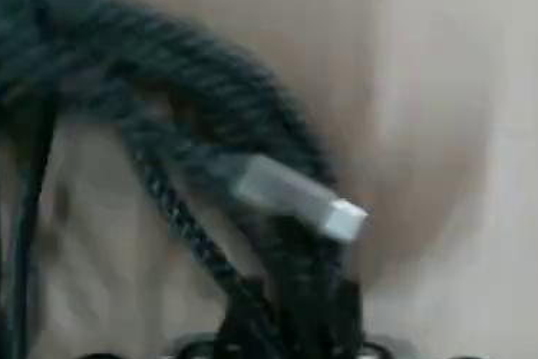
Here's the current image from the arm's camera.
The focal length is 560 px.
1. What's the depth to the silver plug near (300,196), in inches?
Depth: 4.7 in.
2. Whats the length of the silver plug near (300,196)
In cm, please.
Looks like 2.8 cm.
